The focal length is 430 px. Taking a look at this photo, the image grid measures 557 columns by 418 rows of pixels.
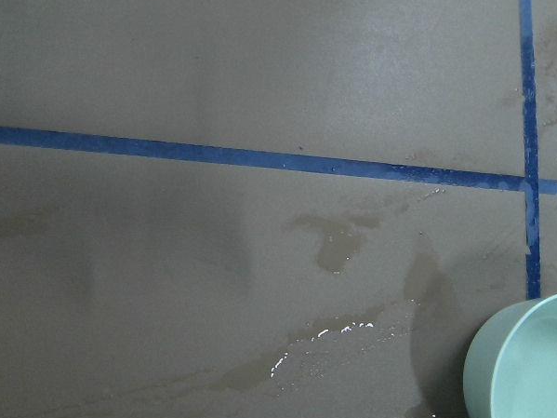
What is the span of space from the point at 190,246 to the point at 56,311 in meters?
0.078

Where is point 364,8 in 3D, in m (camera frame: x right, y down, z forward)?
(0.056, -0.130, 0.280)

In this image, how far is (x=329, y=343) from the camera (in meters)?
0.252

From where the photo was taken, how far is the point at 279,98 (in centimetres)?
26.4

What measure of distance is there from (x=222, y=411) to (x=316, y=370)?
0.187 feet

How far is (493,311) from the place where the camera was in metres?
0.271

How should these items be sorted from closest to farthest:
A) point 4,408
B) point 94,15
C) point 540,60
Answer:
point 4,408 < point 94,15 < point 540,60

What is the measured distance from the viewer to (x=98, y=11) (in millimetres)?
252

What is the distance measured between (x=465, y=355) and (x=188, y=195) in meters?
0.194

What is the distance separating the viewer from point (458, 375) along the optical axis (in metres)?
0.263

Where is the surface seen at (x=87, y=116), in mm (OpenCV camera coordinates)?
(-107, -52, 244)

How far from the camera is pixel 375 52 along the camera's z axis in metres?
0.278

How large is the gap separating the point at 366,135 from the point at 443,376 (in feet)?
0.506

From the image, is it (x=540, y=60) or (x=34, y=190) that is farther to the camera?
(x=540, y=60)

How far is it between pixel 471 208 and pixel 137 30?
0.763 feet

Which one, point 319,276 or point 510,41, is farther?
point 510,41

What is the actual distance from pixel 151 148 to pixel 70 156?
4.4 centimetres

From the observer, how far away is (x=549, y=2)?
0.305 metres

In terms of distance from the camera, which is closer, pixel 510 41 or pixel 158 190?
pixel 158 190

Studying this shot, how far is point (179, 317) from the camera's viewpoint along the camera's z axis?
0.240m

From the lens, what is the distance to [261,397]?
24.3cm

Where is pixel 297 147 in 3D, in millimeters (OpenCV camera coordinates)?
(11, -37, 262)

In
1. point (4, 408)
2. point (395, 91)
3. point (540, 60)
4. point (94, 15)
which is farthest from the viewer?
point (540, 60)
